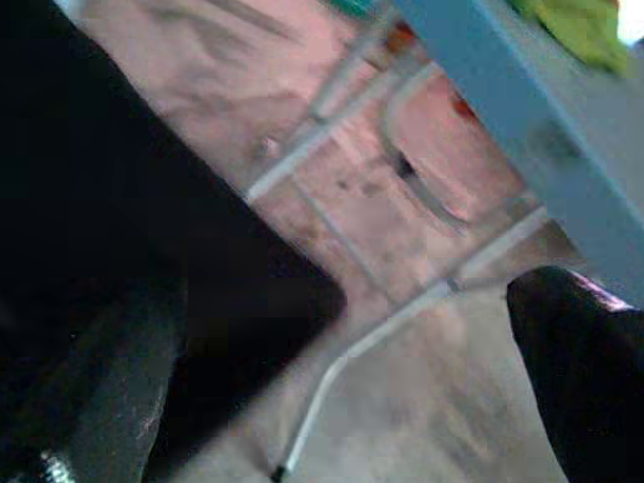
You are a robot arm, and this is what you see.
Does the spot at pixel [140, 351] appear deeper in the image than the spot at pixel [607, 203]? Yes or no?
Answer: No.
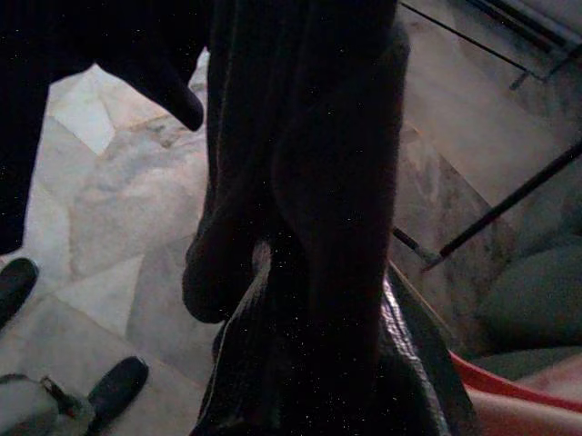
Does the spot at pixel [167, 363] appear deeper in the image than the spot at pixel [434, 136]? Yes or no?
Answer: No.
